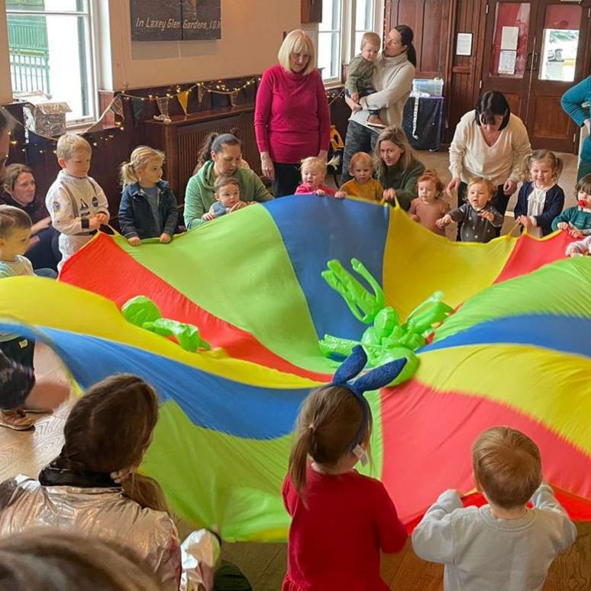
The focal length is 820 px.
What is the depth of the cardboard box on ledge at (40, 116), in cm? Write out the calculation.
Endpoints: (22, 111), (72, 111)
Physical size ≈ 28.4 cm
Apparent size = 72 - 22 = 50 px
Depth = focal length * physical size / apparent size = 820 * 28.4 / 50 = 465.8 cm
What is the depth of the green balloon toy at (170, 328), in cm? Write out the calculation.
Endpoints: (123, 303), (211, 347)
Physical size ≈ 34.1 cm
Apparent size = sqrt((211 - 123)^2 + (347 - 303)^2) = 98 px
Depth = focal length * physical size / apparent size = 820 * 34.1 / 98 = 285.3 cm
